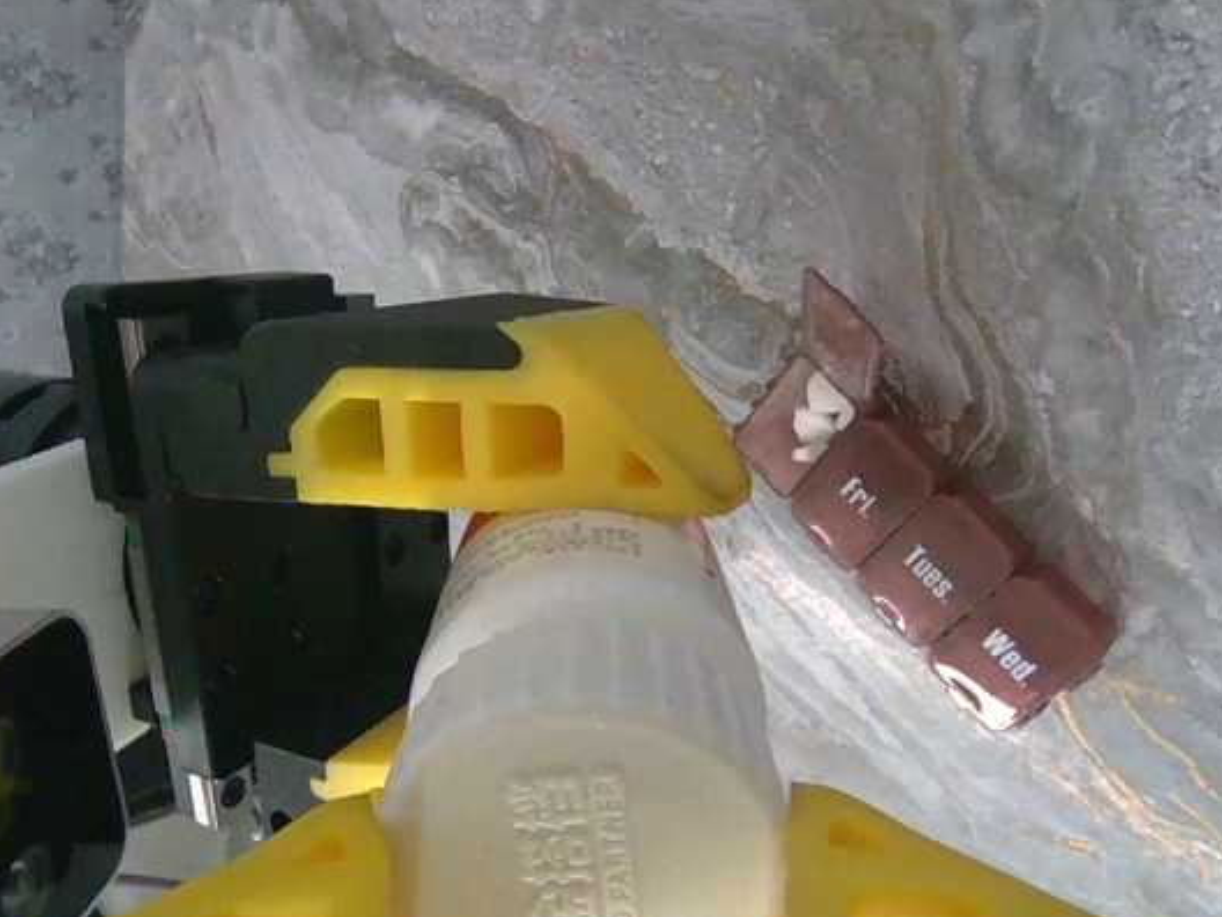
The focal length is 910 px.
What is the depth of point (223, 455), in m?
0.128
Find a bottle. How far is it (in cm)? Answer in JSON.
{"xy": [582, 807], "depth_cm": 8.0}
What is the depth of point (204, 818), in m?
0.151
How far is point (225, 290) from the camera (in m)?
0.149
